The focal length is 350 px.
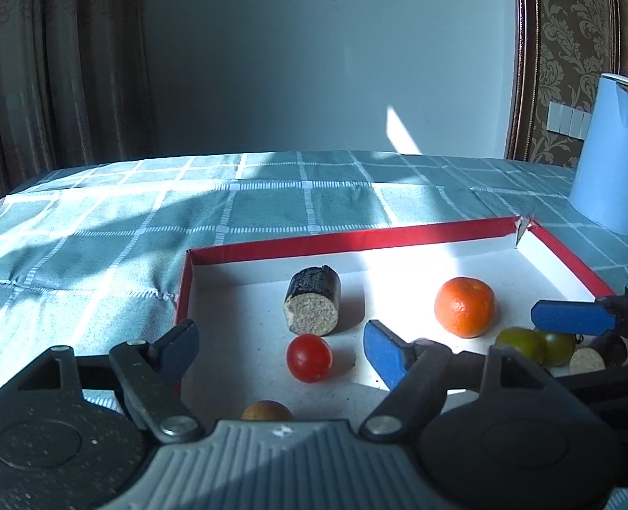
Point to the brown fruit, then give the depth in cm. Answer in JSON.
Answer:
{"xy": [266, 410], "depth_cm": 14.6}

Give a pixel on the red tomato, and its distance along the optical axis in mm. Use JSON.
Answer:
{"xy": [309, 358], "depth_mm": 176}

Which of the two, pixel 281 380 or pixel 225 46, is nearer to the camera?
pixel 281 380

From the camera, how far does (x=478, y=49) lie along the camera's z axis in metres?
0.83

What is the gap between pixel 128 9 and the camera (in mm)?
855

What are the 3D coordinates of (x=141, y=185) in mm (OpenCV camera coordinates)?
(-232, -94, 424)

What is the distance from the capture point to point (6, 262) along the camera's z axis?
257 mm

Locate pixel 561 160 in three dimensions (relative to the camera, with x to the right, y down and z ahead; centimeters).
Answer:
(78.1, -27.9, 85.6)

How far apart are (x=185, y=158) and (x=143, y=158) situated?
750 millimetres

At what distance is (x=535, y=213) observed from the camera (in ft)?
1.32

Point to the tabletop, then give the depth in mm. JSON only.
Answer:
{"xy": [58, 243], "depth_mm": 298}

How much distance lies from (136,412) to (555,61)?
45.33 inches

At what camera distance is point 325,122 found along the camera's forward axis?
3.437 ft

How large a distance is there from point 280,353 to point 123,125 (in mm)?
1130

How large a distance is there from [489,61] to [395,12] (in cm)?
31.8

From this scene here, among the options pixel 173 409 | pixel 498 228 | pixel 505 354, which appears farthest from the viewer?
pixel 498 228

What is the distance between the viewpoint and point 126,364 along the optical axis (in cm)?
8.1

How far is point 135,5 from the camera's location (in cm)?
86.4

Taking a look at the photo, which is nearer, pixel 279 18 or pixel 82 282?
pixel 82 282

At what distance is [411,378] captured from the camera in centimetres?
8.2
